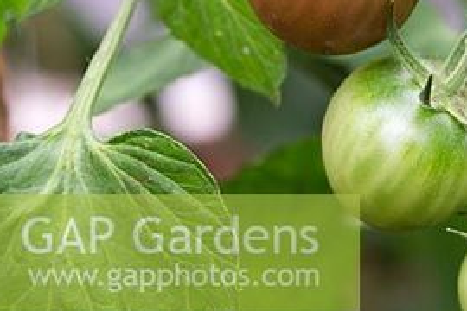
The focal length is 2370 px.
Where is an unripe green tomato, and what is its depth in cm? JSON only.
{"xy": [398, 151], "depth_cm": 34.6}
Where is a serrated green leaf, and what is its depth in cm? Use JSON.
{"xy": [218, 16], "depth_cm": 39.2}
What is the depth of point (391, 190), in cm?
34.9
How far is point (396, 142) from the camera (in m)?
0.346
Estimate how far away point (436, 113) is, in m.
0.349
